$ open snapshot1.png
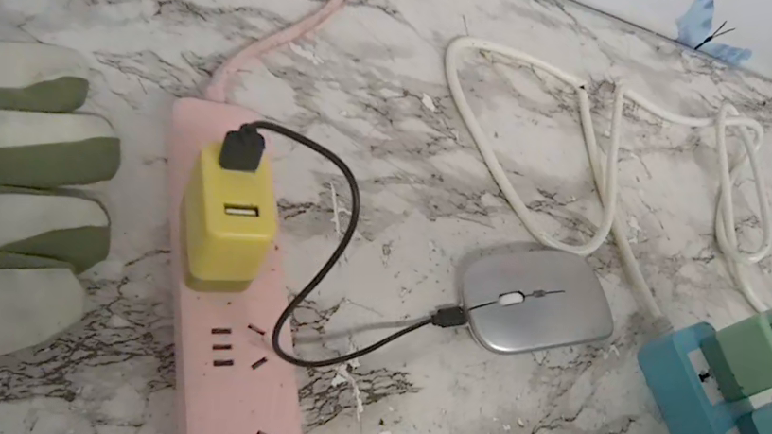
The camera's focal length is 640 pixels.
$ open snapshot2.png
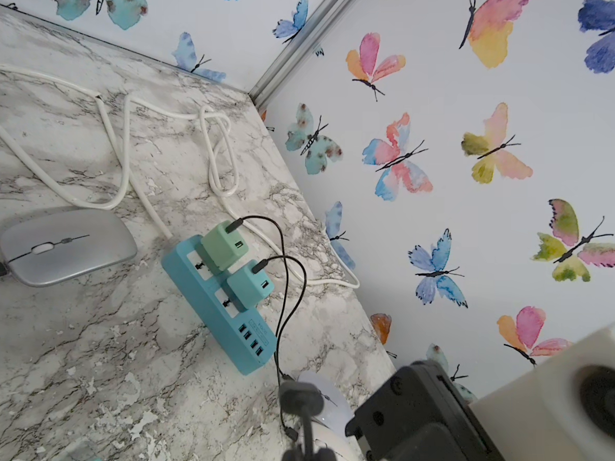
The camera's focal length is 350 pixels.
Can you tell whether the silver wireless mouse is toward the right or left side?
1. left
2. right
1
